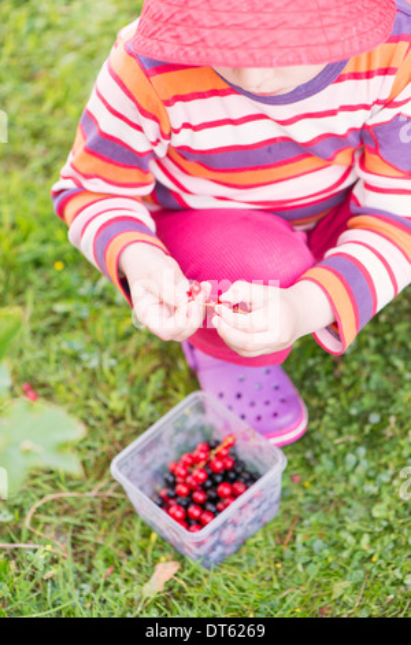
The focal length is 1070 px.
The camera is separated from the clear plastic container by 93.5 centimetres.
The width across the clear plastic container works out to 11.7 centimetres.
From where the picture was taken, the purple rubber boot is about 94.0 centimetres away.
